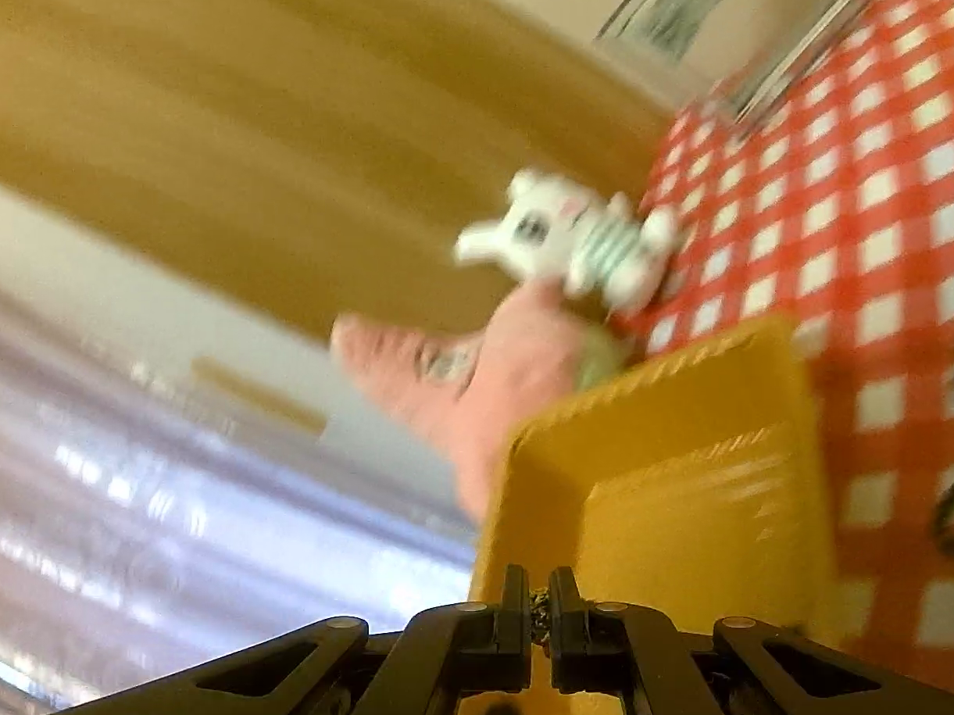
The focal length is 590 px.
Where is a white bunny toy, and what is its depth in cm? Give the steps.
Position in the image: (557, 230)
Opposite edges: (503, 216), (665, 267)
Apparent size = √((665 − 503)² + (267 − 216)²) = 170 px
Physical size ≈ 15.4 cm
Depth = focal length × physical size / apparent size = 590 × 15.4 / 170 = 53.4 cm
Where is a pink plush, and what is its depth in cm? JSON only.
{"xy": [461, 391], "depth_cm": 43.3}
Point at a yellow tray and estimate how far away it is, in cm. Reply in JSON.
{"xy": [674, 484], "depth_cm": 37.1}
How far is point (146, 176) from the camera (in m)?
0.406
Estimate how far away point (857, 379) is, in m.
0.290
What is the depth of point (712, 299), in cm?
44.7
